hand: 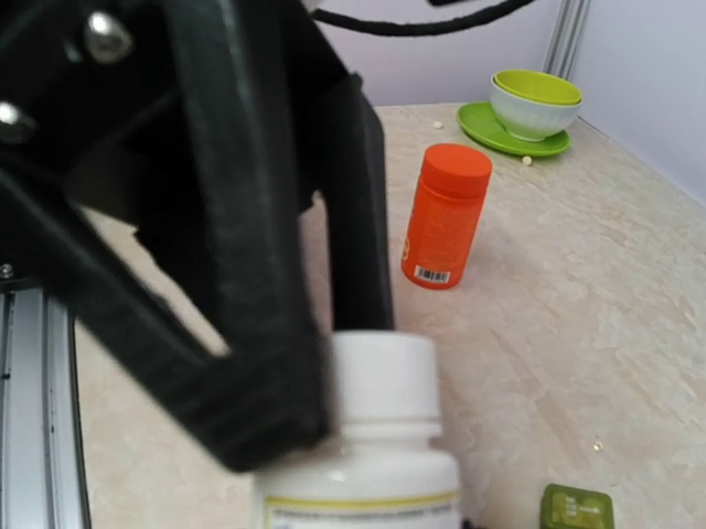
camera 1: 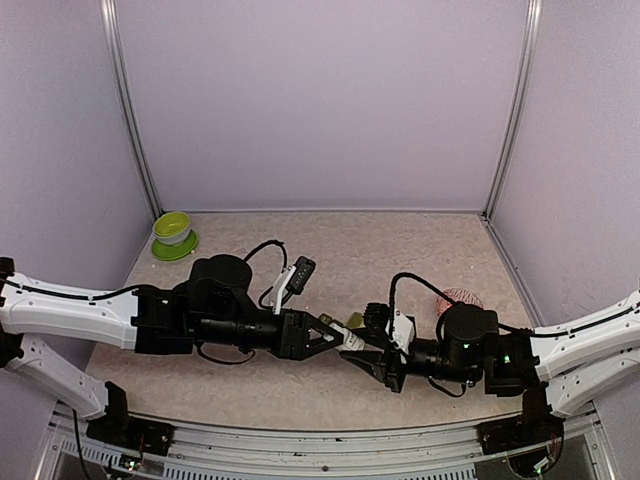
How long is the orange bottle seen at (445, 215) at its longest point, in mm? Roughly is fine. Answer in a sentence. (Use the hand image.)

I'd put the orange bottle seen at (445, 215) at 116 mm.

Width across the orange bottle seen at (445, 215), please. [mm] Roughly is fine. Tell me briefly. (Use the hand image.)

50 mm

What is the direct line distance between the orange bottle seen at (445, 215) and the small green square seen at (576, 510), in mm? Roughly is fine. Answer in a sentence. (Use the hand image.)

They're about 219 mm apart.

